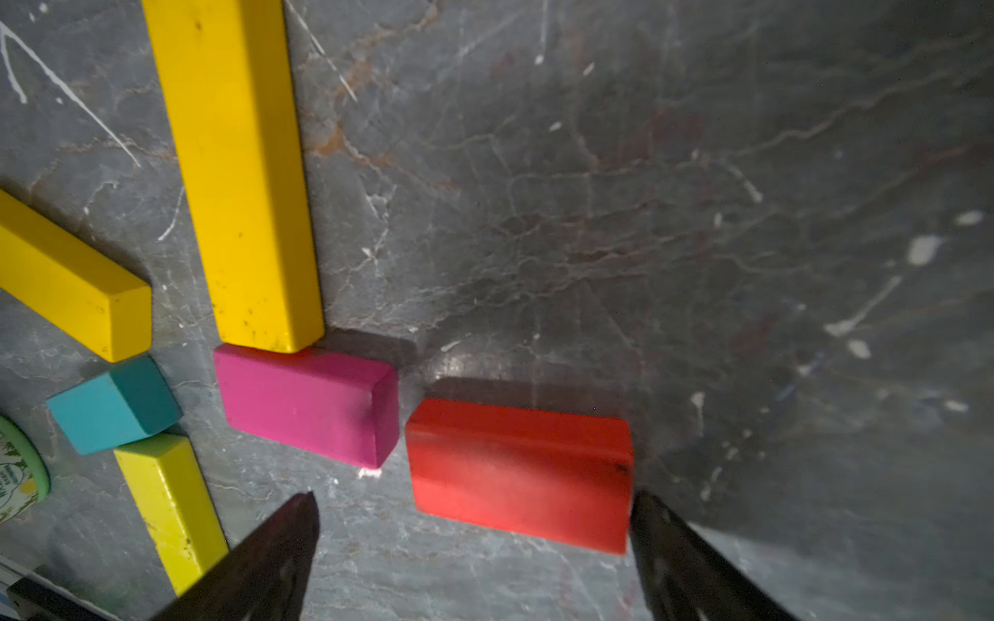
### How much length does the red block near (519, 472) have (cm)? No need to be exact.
6cm

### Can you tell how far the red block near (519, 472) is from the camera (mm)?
91mm

